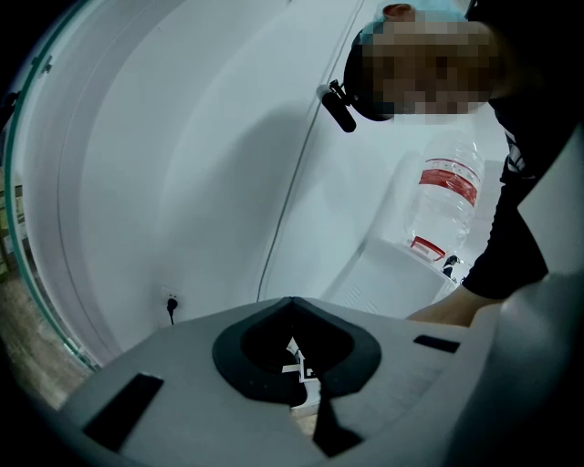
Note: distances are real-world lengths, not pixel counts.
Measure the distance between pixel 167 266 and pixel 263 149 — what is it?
1.370 feet

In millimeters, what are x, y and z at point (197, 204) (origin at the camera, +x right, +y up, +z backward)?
(-224, 65, -288)

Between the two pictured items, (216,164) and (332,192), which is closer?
(216,164)

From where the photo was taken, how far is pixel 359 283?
1.304 ft

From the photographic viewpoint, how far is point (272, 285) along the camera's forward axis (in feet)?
1.35

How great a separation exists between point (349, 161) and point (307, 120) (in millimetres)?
154

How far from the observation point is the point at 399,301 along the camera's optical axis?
0.913 feet

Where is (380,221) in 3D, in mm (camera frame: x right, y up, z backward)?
(302, 37, -424)

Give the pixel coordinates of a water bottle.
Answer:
(444, 196)

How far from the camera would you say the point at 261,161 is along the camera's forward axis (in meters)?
0.29

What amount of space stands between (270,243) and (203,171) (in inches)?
9.55

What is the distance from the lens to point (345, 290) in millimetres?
432

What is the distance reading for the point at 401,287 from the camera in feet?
0.94

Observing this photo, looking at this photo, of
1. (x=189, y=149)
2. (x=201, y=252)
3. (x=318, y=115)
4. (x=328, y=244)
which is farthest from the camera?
(x=328, y=244)

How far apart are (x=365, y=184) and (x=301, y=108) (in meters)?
0.27

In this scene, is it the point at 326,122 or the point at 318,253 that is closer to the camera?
the point at 326,122

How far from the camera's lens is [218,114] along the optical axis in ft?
0.76

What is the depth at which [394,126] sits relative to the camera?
32.1 cm
